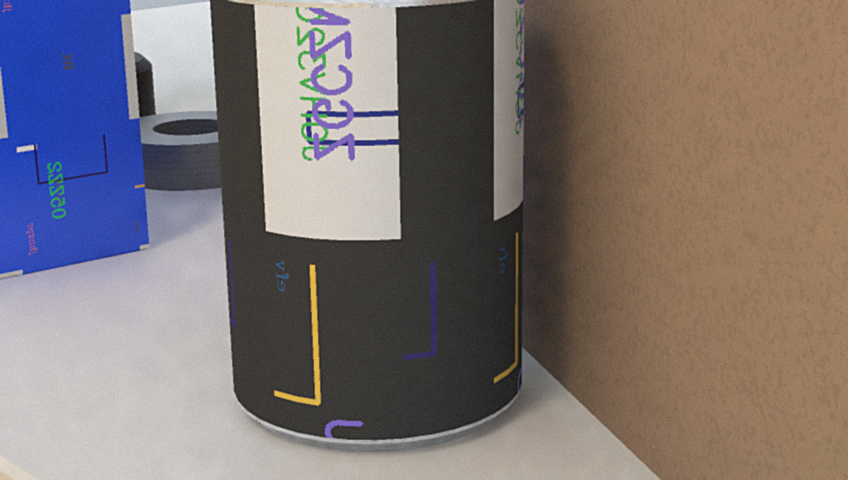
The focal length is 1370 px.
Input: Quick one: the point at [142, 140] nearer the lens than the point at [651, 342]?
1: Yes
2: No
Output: 2
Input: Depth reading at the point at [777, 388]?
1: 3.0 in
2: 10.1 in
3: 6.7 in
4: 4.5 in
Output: 2
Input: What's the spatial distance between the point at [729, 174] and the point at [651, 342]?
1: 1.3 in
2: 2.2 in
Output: 2
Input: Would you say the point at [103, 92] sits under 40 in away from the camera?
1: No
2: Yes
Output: 2
